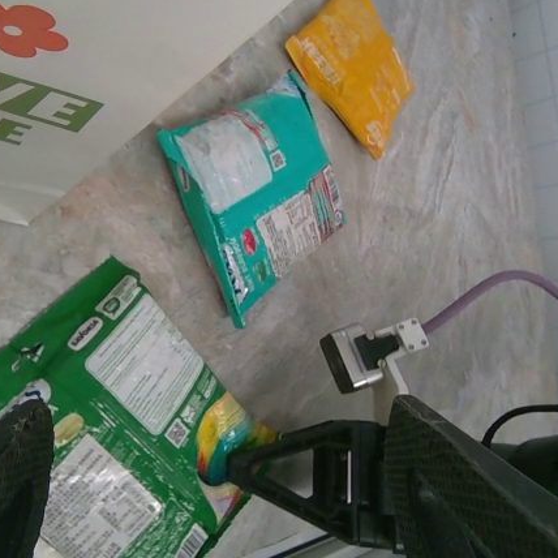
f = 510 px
(1) If the gripper swept sideways toward the orange packet located at (342, 52), which of its sides, left or right, would the gripper reach last, as seen from the camera?
Solution: right
(2) Suppose the wrist-camera picture is spun 180 degrees. Of the green packet located at (249, 166) or the orange packet located at (342, 52), which ends up closer to the image's bottom?
Solution: the orange packet
(3) With x increasing rightward in the image, would sorting the list [the green packet located at (249, 166), the orange packet located at (342, 52)] by descending x leave it unchanged?
Solution: no
